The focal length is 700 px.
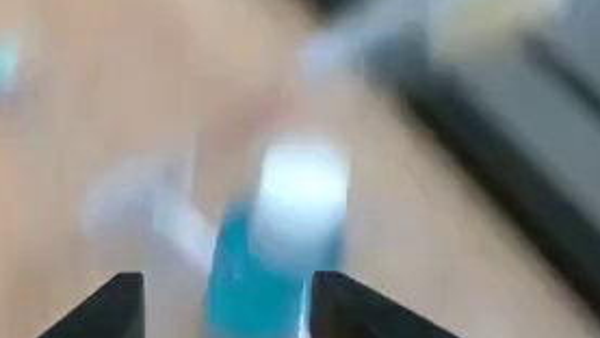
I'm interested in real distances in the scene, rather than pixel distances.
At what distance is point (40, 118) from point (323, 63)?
0.429 ft

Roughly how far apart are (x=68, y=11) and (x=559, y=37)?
1573 mm

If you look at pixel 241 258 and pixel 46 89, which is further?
pixel 46 89

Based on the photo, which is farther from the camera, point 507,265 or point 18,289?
point 507,265

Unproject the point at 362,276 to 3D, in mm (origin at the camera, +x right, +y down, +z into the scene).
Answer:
(22, 40, 268)

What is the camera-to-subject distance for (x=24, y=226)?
246 millimetres

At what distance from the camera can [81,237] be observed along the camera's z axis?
24.9 centimetres

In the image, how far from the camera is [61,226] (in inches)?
9.84

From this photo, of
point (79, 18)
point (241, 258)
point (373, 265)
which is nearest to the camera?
point (241, 258)

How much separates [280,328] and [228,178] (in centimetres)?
7.4

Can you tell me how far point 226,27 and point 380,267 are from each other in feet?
0.44

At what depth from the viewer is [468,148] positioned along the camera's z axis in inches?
12.24

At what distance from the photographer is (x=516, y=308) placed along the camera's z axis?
275 millimetres

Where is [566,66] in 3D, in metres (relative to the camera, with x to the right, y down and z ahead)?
(0.562, -0.222, 1.662)

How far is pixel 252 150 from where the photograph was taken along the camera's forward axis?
0.954 ft

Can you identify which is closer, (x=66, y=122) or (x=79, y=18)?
(x=66, y=122)

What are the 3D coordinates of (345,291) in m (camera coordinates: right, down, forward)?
(0.006, 0.017, 0.099)

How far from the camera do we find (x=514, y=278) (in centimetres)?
28.2

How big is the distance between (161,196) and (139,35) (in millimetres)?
88

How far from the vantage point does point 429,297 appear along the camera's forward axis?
26.9 centimetres

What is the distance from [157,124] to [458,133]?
0.13 metres

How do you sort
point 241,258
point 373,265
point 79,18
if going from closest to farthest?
point 241,258
point 373,265
point 79,18

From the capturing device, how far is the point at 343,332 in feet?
0.31
